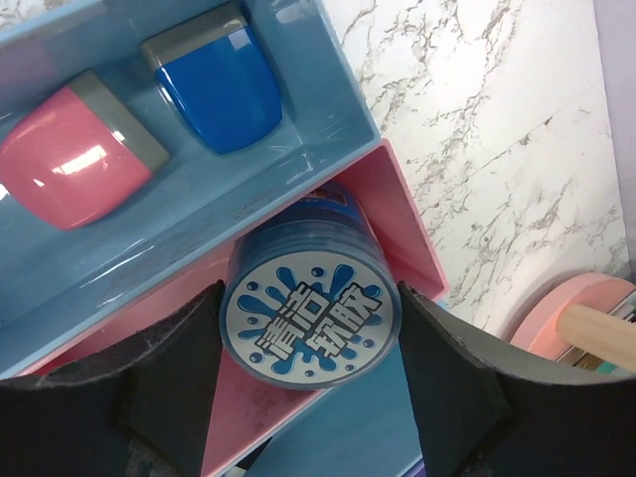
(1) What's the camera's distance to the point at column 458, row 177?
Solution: That's 252 mm.
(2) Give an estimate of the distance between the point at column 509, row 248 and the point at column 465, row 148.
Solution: I get 90 mm.
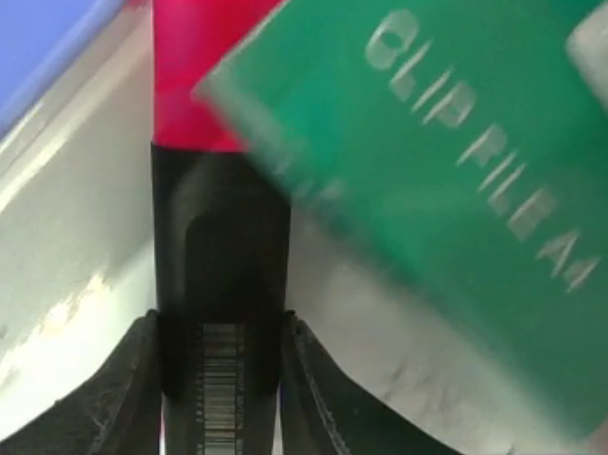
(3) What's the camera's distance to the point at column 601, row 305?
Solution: That's 111 mm.
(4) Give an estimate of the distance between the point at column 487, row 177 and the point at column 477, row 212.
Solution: I get 5 mm.
